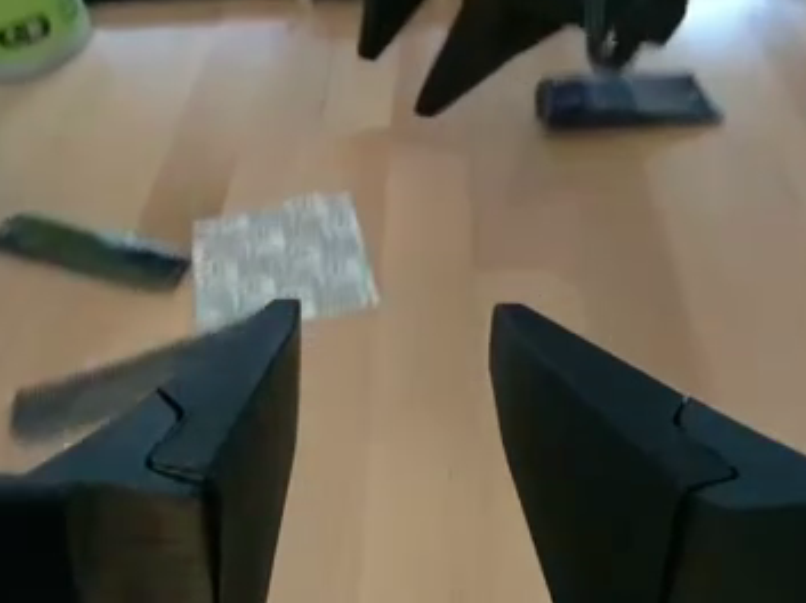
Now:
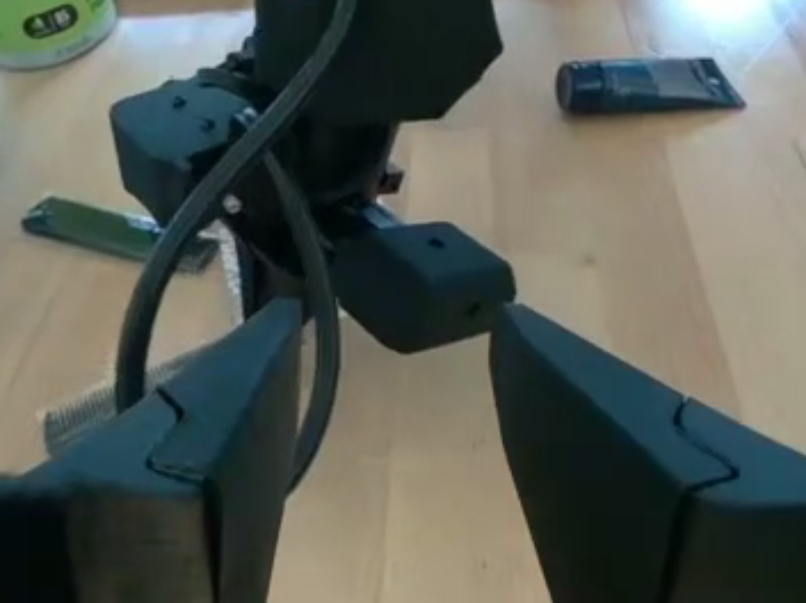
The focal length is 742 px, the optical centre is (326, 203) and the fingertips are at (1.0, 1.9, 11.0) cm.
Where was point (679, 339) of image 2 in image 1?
[662, 353]
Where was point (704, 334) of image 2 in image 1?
[687, 348]
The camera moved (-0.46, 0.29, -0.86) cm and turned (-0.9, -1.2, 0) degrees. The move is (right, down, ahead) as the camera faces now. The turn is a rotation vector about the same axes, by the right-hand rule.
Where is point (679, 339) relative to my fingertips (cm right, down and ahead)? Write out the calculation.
Same point in image 1: (662, 353)
Lens distortion: small
Without the rotation = (662, 353) rotated by (0.9, 1.2, 0) degrees = (680, 342)
Parallax in y = 342 − 339 = 3 px, too small to triangulate
Estimated depth ≈ 32.4 cm
Right of the camera = (x − centre x) × depth ÷ focal length = (679 − 326) × 32.4 ÷ 742 = 15.4 cm
Down from the camera = (y − centre y) × depth ÷ focal length = (339 − 203) × 32.4 ÷ 742 = 5.9 cm
From the fingertips = (right, down, depth) − fingertips = (15.4, 5.9, 32.4) − (1.0, 1.9, 11.0) = (14.4, 4.0, 21.4) cm
Would closing now pinch that exact spot? no
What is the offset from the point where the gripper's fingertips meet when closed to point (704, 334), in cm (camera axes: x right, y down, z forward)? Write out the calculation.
Same point in image 1: (687, 348)
Lens distortion: small
Without the rotation = (687, 348) rotated by (0.9, 1.2, 0) degrees = (705, 337)
Parallax in y = 337 − 334 = 3 px, too small to triangulate
Estimated depth ≈ 32.4 cm
Right of the camera ≈ 16.7 cm
Down from the camera ≈ 5.8 cm
From the fingertips = (right, down, depth) − fingertips = (16.7, 5.8, 32.4) − (1.0, 1.9, 11.0) = (15.7, 3.9, 21.4) cm
Would closing now pinch that exact spot? no
